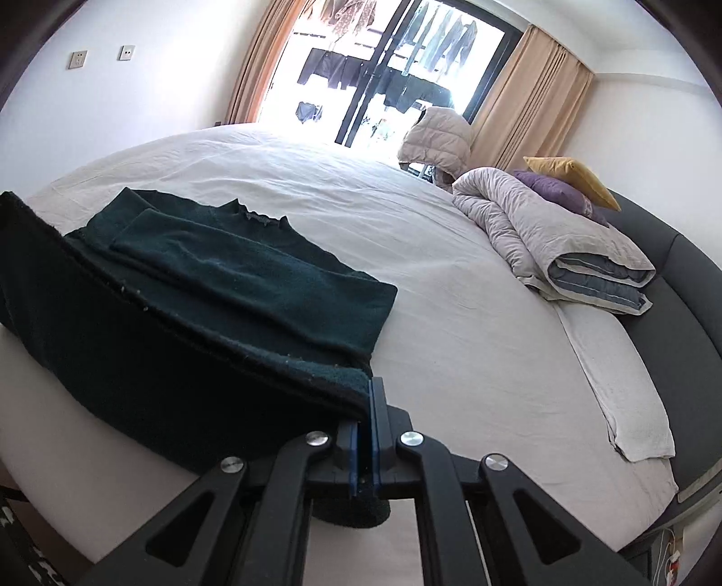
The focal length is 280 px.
is the padded jacket nearer to camera compared to the surface at (305, 327)
(yes/no)
Don't guess: give "none" if it isn't shown.
=> No
Where in the image can you see the dark green knitted sweater? Don't guess: give "none" if it isn't shown.
=> (217, 289)
Point to the white bed sheet. Don't guess: give "none" if it isn't shown.
=> (451, 289)
Find the rolled pale duvet and give the pixel. Don't guess: give "none" if it isn't shown.
=> (555, 244)
